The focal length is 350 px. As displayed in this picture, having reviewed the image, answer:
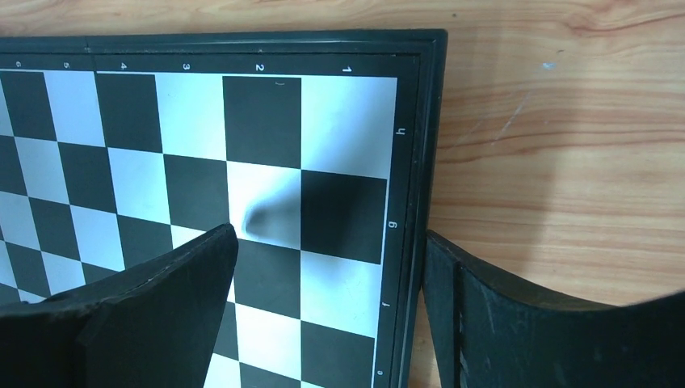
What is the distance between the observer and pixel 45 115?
18.6 cm

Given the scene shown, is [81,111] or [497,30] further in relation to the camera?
[81,111]

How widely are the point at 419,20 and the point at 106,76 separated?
5.85 inches

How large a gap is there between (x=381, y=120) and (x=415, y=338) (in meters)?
0.104

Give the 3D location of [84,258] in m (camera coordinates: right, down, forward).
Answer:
(-0.152, 0.040, 0.205)

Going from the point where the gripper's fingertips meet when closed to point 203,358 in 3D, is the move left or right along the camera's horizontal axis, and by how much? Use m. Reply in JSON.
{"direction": "left", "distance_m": 0.038}

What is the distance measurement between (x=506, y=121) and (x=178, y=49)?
0.461 ft

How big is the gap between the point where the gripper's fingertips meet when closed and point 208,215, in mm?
61

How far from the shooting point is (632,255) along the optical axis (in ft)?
0.415

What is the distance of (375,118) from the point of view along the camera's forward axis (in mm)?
134

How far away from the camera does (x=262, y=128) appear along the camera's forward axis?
0.149 meters

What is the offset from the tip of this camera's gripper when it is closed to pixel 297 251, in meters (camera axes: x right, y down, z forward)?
(-0.013, 0.009, 0.010)

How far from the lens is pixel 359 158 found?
0.140 metres

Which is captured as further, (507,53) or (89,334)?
(507,53)

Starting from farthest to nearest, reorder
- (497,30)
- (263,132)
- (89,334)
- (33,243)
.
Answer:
(33,243) → (263,132) → (497,30) → (89,334)

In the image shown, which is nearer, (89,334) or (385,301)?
(89,334)

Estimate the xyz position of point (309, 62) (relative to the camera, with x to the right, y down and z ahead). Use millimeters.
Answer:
(-12, -51, 136)

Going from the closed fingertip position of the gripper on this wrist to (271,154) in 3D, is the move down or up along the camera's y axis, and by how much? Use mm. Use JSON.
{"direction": "up", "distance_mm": 34}

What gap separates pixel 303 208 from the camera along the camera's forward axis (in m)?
0.153

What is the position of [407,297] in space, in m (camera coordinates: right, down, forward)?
(0.029, 0.045, 0.148)

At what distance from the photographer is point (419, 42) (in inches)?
4.81

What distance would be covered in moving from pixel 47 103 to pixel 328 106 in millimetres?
159

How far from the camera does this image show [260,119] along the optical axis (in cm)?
14.8

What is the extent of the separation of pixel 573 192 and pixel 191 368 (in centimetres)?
14.4

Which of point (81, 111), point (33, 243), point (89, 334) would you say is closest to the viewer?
point (89, 334)

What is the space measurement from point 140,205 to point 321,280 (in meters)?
0.104

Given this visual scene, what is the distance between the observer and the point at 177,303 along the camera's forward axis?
95mm
